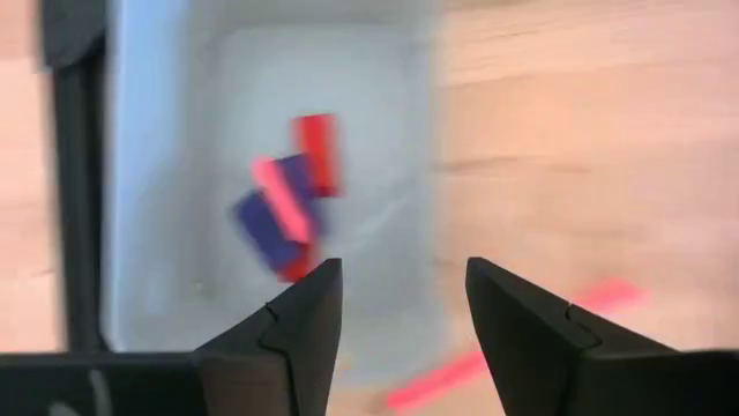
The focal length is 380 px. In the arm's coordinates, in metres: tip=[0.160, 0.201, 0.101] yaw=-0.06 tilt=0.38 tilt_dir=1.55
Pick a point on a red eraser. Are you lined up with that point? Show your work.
Red eraser: at (314, 126)
Spot straight below the gripper: (393, 249)
Gap right in the image ≈ -0.046 m
Gap up in the image ≈ 0.073 m
Image right, in the arm's axes = (cos(yaw), sin(yaw)) = (cos(-0.06), sin(-0.06)) = (0.998, -0.060)
Image up, in the arm's axes = (-sin(yaw), cos(yaw)) = (0.060, 0.998)
Move = gap right × image right + gap up × image up = -0.046 × (0.998, -0.060) + 0.073 × (0.060, 0.998) = (-0.042, 0.076) m
Target = tip + move = (0.160, 0.201) + (-0.042, 0.076) = (0.118, 0.277) m
Distance to move = √((-0.042)² + 0.076²) = 0.087 m
Lined up (within 0.02 m)? 0.087 ≥ 0.02, so no
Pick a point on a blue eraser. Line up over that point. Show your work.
Blue eraser: at (278, 250)
Spot straight below the gripper: (393, 249)
Gap right in the image ≈ -0.066 m
Gap up in the image ≈ 0.001 m
Image right, in the arm's axes = (cos(yaw), sin(yaw)) = (cos(-0.06), sin(-0.06)) = (0.998, -0.060)
Image up, in the arm's axes = (-sin(yaw), cos(yaw)) = (0.060, 0.998)
Move = gap right × image right + gap up × image up = -0.066 × (0.998, -0.060) + 0.001 × (0.060, 0.998) = (-0.066, 0.005) m
Target = tip + move = (0.160, 0.201) + (-0.066, 0.005) = (0.094, 0.206) m
Distance to move = √((-0.066)² + 0.005²) = 0.066 m
Lined up before moving (within 0.02 m)? 0.066 ≥ 0.02, so no
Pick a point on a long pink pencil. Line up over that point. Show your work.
Long pink pencil: at (291, 217)
Spot straight below the gripper: (393, 249)
Gap right in the image ≈ -0.057 m
Gap up in the image ≈ 0.019 m
Image right, in the arm's axes = (cos(yaw), sin(yaw)) = (cos(-0.06), sin(-0.06)) = (0.998, -0.060)
Image up, in the arm's axes = (-sin(yaw), cos(yaw)) = (0.060, 0.998)
Move = gap right × image right + gap up × image up = -0.057 × (0.998, -0.060) + 0.019 × (0.060, 0.998) = (-0.056, 0.022) m
Target = tip + move = (0.160, 0.201) + (-0.056, 0.022) = (0.104, 0.223) m
Distance to move = √((-0.056)² + 0.022²) = 0.060 m
Lined up before moving (within 0.02 m)? 0.060 ≥ 0.02, so no
